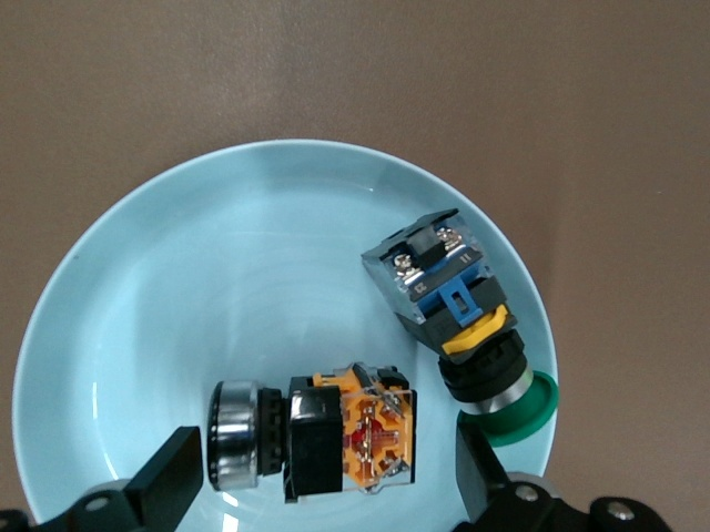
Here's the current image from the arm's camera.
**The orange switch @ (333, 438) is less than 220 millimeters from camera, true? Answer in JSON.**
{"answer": true}

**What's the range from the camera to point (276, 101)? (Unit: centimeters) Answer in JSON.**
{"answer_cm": 16}

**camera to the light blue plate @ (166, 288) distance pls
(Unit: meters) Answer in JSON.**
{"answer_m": 0.16}

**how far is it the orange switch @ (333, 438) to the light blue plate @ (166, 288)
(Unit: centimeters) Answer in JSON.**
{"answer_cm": 8}

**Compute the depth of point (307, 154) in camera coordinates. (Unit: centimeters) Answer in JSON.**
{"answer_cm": 14}

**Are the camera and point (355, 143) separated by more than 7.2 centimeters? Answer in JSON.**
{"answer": true}

